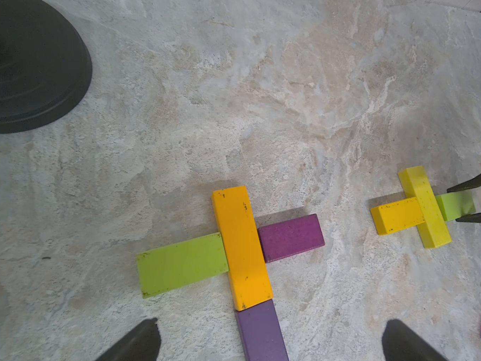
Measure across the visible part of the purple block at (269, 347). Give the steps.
Physical size ≈ 3.0 cm
Edges: (244, 354), (284, 344)
Size in the image = √((284 − 244)² + (354 − 344)²) = 41 px
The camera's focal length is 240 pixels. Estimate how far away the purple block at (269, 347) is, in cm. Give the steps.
Depth = focal length × physical size ÷ size in the image = 240 × 3.0 ÷ 41 = 17.6 cm
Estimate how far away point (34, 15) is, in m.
0.182
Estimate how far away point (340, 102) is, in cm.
28.5
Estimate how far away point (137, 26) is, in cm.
22.4
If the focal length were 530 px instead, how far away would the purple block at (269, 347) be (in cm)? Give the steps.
Depth = focal length × physical size ÷ size in the image = 530 × 3.0 ÷ 41 = 38.8 cm
